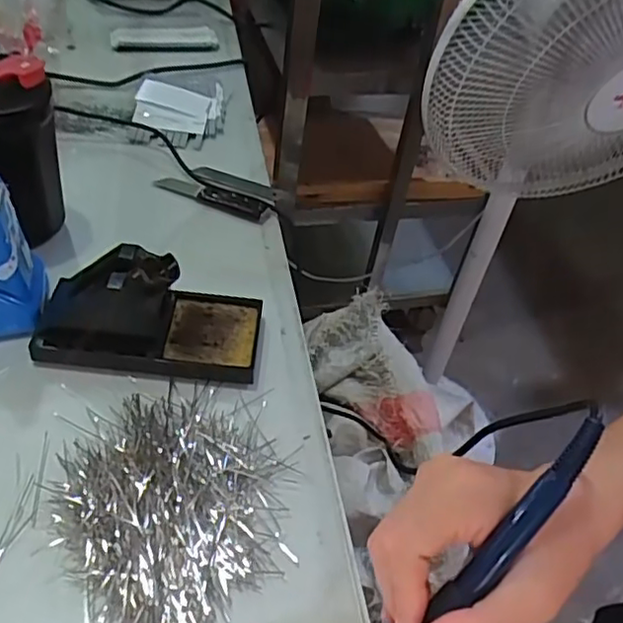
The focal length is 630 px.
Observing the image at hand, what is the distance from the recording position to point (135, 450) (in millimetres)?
398

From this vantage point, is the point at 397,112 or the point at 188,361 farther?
the point at 397,112

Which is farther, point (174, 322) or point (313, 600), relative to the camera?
point (174, 322)

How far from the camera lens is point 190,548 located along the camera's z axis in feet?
1.172

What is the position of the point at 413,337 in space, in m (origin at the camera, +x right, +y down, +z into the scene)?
(0.274, 0.070, 1.724)

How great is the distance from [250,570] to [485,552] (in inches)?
5.65

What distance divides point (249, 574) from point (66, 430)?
0.153 m

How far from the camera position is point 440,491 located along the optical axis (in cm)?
28.1

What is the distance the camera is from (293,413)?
44.9 centimetres

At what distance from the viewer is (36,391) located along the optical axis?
1.409 feet

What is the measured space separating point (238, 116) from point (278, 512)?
47.5cm

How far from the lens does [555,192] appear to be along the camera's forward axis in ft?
2.973

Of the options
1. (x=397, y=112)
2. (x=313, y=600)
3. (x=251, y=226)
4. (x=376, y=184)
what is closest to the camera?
(x=313, y=600)

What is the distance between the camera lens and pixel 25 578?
337 mm

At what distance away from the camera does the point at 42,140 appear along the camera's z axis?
1.571ft

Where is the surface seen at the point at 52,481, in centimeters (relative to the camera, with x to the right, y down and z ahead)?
(-15.9, 10.4, 37.8)

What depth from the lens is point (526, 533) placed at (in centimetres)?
27.5

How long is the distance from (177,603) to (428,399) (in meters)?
0.651

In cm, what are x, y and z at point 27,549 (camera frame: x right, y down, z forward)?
(-16.2, 13.5, 34.9)

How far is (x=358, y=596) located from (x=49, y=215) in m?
0.386

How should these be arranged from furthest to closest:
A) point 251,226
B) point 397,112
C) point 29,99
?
point 397,112
point 251,226
point 29,99

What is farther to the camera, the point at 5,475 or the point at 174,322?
the point at 174,322

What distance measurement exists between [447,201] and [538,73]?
72.6cm
